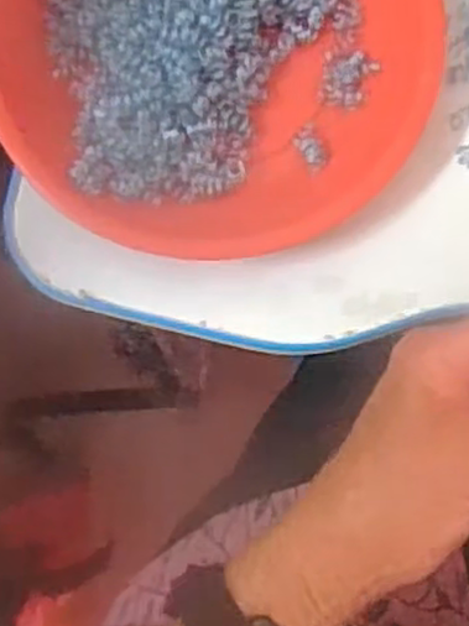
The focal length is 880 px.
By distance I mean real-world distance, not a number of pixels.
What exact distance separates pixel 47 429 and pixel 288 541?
745 mm

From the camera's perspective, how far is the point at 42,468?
3.327 ft

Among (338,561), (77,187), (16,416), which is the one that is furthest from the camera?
(16,416)

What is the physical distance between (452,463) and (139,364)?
2.422 feet

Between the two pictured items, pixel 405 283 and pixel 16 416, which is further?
pixel 16 416

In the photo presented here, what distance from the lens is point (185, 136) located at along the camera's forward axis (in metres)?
0.384

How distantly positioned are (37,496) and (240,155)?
0.709 metres

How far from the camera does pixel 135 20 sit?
1.239ft

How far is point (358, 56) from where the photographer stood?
1.285ft

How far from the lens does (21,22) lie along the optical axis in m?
0.391

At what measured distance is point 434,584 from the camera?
0.458 metres

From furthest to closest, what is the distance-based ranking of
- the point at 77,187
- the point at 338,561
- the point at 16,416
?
the point at 16,416 → the point at 77,187 → the point at 338,561

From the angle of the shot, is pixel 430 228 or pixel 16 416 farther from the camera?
pixel 16 416

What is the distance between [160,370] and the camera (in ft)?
3.283

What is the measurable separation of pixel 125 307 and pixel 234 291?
4.8 centimetres

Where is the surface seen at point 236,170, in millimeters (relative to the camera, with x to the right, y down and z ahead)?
(1, -63, 390)

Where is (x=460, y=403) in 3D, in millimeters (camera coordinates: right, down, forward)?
(78, 32, 301)

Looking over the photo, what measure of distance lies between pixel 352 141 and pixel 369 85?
2.8 centimetres

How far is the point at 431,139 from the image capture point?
1.279ft

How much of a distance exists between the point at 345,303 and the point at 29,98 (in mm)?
162

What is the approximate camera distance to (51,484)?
1.016 metres

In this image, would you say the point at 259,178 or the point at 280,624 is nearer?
the point at 280,624

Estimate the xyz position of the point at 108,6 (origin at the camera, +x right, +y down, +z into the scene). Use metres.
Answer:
(-0.053, -0.130, 0.382)
